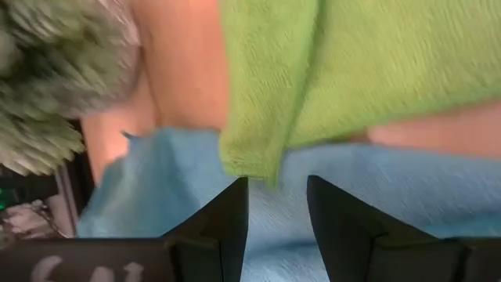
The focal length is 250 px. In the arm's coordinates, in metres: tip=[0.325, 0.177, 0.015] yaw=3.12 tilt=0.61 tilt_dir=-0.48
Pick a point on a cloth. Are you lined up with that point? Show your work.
Cloth: pixel (435, 190)
Going straight down, the gripper lands at: (286, 182)
Offset right in the image: about 0.057 m
Offset up in the image: about 0.005 m (measured parallel to the ground, though from here the point appears below the landing spot)
Image right, in the arm's axes = (cos(yaw), sin(yaw)) = (cos(3.12), sin(3.12)) = (-1.000, 0.022)
Image up, in the arm's axes = (-sin(yaw), cos(yaw)) = (-0.022, -1.000)
Move = offset right * image right + offset up * image up = 0.057 * (-1.000, 0.022) + 0.005 * (-0.022, -1.000) = (-0.057, -0.004) m
Goal = tip + move = (0.325, 0.177) + (-0.057, -0.004) = (0.268, 0.173) m
Distance to move = sqrt((-0.057)^2 + (-0.004)^2) = 0.057 m
Lined up (within 0.02 m)? 0.057 >= 0.02, so no
